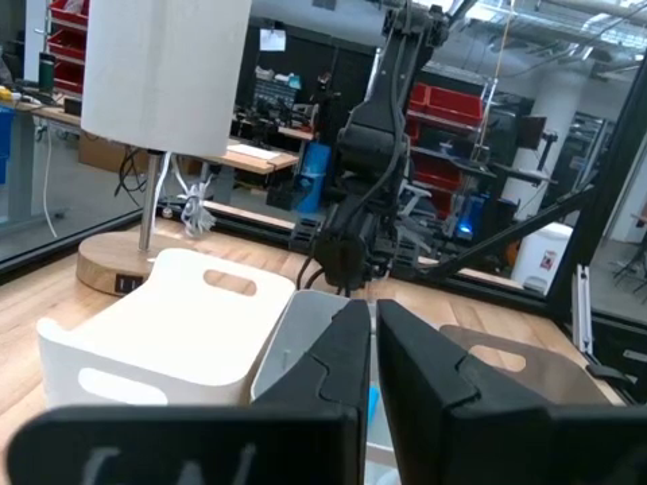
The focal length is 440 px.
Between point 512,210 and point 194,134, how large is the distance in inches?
134.84

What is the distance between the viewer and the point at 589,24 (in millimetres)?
3942

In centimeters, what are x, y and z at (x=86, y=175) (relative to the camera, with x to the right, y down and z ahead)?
(-186.9, -52.6, 348.5)

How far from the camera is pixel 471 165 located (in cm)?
342.6

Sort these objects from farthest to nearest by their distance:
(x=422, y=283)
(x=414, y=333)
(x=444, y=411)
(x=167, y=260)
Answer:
(x=422, y=283), (x=167, y=260), (x=414, y=333), (x=444, y=411)

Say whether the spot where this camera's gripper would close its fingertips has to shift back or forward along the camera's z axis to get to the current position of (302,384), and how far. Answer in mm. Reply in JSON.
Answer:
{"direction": "back", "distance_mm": 45}

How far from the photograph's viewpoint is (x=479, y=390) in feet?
0.204

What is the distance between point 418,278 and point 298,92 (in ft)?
9.996

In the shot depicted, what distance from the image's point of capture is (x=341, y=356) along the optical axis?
0.240ft

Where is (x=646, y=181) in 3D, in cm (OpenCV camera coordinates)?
(254.0, -48.2, 333.6)

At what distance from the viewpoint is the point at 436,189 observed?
3504mm

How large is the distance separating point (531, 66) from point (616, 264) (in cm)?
193.6

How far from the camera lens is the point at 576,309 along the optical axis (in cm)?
70.8

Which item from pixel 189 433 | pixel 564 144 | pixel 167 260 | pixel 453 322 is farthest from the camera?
pixel 564 144

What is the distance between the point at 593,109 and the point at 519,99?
2.721 feet

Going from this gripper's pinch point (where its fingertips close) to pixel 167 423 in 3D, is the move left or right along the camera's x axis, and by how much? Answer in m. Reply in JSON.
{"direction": "left", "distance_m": 0.025}

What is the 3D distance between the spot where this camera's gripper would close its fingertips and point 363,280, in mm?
431

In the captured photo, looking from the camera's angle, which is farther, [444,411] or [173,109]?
[173,109]

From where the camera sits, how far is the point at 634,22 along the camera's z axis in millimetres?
3805

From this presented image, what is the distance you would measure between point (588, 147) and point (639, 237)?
37.09 inches

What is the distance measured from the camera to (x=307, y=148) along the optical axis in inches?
139.15

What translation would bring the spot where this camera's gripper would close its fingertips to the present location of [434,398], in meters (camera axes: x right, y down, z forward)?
(0.003, 0.003, -0.046)

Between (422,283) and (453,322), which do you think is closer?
(453,322)

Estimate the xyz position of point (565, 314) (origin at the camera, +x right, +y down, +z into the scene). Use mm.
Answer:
(419, 125, 738)

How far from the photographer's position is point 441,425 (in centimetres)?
6.1

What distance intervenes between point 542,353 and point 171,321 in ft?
1.151

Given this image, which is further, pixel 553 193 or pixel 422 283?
pixel 553 193
